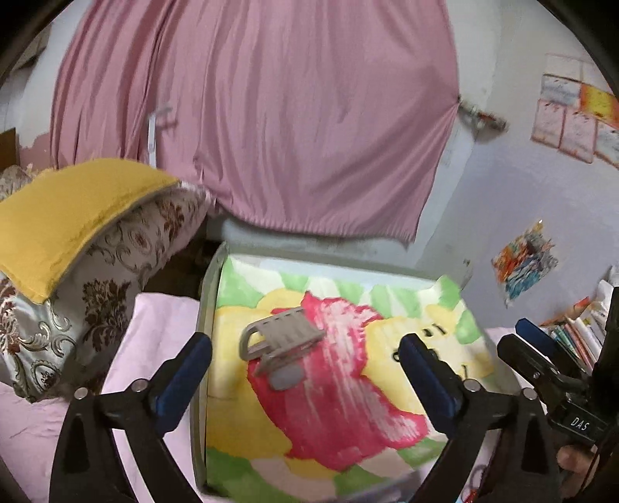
Input: Point to the tray.
Output: [240, 418]
Input: how far away is pixel [240, 457] from the camera in this shot
Output: Roughly 10.9 centimeters.
Input: Locate the pink curtain and estimate the distance from the camera (centimeters).
Output: [271, 115], 95.2 centimeters
Input: How far do you reckon pixel [194, 124] is from pixel [159, 252]?
Output: Roughly 79.0 centimeters.
Input: In this image, is the patterned pillow @ [104, 298] over 20 centimeters away from the camera? True or false?
Output: True.
